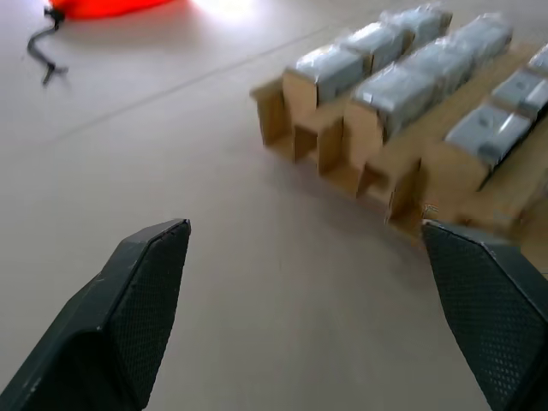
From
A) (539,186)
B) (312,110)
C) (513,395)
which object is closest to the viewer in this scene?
(513,395)

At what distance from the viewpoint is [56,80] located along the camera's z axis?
0.27m

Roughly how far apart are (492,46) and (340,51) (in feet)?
0.33

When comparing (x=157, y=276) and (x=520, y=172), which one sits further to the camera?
(x=520, y=172)

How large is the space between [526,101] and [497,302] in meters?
0.14

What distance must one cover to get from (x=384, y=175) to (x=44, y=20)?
38.6 cm

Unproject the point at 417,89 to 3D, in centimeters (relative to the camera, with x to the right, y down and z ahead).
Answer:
(7.0, -5.8, 16.2)

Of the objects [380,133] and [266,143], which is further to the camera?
[266,143]

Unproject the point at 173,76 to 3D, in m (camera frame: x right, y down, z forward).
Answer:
(-0.081, -0.106, 0.269)

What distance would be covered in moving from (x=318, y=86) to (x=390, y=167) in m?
0.06

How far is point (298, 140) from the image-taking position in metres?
0.18

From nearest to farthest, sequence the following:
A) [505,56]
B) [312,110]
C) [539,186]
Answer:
[539,186], [312,110], [505,56]

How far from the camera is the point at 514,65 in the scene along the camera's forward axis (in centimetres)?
19.8

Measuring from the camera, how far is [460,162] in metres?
0.14

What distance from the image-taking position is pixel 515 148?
15.1 centimetres

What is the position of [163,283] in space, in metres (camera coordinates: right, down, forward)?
(-0.026, 0.018, 0.079)

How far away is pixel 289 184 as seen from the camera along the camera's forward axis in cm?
18.3

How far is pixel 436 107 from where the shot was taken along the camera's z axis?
0.17 meters

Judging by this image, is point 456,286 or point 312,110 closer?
point 456,286

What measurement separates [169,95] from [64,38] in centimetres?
16.9

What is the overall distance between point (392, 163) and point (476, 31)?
14.0 cm

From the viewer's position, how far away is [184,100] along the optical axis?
24.5 cm

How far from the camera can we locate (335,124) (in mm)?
166
